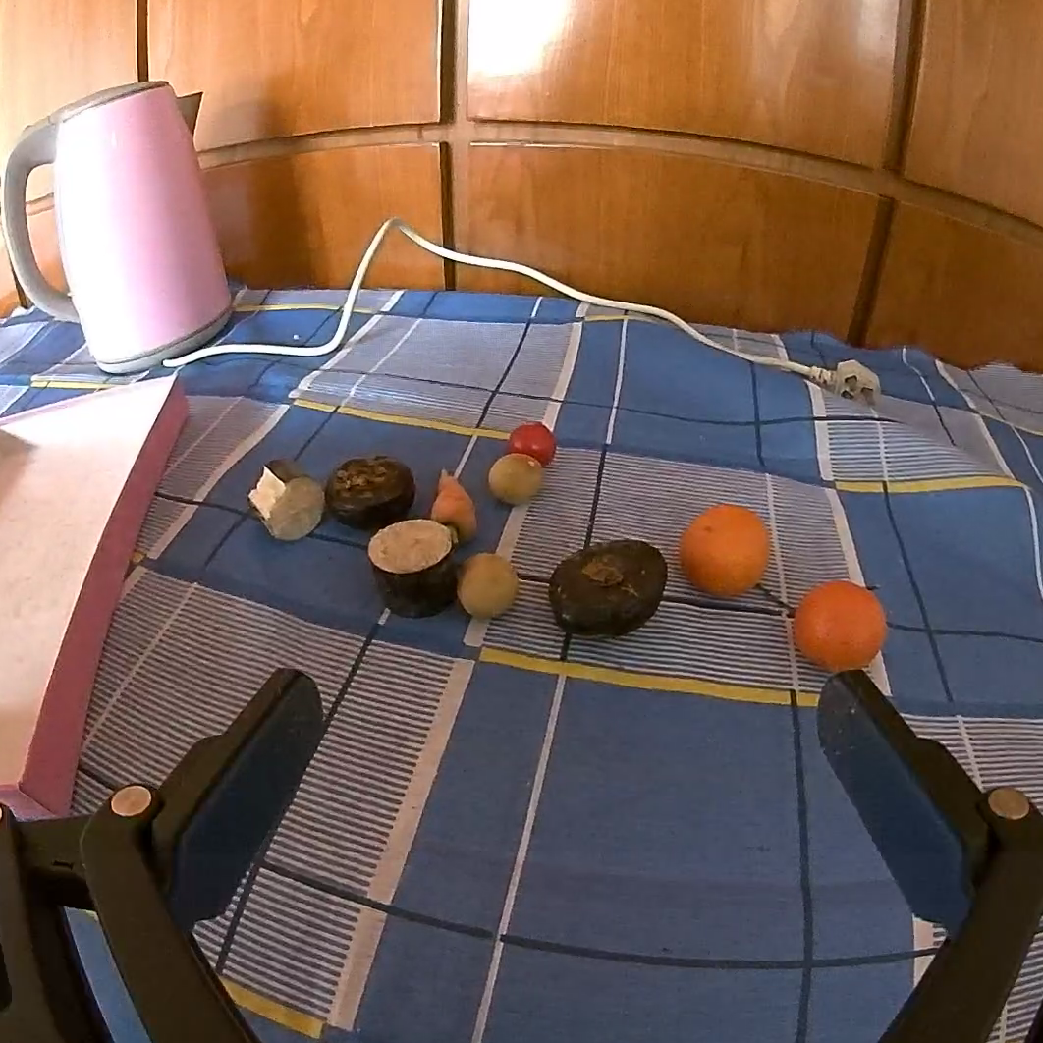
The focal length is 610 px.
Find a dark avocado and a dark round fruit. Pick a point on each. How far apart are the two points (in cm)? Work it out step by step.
Dark avocado: at (609, 589), depth ≈ 22.8 cm
Dark round fruit: at (371, 490), depth ≈ 27.5 cm
Gap in the image plane ≈ 11.5 cm
Depth gap = 27.5 − 22.8 = 4.7 cm
Distance = √(gap in the image plane² + depth gap²) = √(11.5² + 4.7²) = 12.4 cm
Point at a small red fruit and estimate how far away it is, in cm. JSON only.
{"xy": [530, 444], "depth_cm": 32.0}
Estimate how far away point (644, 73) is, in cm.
40.1
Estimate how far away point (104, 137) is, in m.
0.298
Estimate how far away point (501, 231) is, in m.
0.508
